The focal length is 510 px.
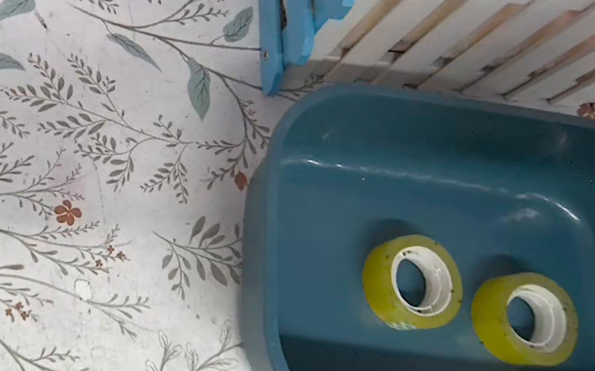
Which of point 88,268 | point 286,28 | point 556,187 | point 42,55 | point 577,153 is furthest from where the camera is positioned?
point 556,187

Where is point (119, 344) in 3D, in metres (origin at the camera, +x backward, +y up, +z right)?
(-0.263, -0.081, -0.094)

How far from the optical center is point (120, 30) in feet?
1.027

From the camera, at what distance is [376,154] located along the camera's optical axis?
0.347 m

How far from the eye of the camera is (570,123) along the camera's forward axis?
1.099 ft

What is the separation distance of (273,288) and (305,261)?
0.244ft

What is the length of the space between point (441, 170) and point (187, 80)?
0.163 metres

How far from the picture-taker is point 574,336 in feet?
1.168

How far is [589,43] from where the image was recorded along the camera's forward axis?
370mm

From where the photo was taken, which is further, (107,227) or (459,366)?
(459,366)

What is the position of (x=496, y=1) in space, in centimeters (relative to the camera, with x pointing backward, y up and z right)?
(-32.0, 8.8, 9.2)

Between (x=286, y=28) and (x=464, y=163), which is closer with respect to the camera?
(x=286, y=28)

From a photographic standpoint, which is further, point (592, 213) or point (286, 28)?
point (592, 213)

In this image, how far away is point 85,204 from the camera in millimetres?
275

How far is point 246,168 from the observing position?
0.328m

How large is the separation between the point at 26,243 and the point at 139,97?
0.110m

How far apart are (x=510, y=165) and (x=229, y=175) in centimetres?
16.5

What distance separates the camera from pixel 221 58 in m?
0.341

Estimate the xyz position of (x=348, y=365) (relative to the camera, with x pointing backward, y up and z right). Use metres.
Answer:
(-0.313, -0.094, 0.025)

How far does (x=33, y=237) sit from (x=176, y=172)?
0.093m

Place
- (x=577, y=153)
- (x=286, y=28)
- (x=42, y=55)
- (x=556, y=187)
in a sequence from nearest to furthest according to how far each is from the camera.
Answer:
1. (x=42, y=55)
2. (x=286, y=28)
3. (x=577, y=153)
4. (x=556, y=187)

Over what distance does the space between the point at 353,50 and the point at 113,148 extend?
155 mm

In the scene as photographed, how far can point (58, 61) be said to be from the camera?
0.289m
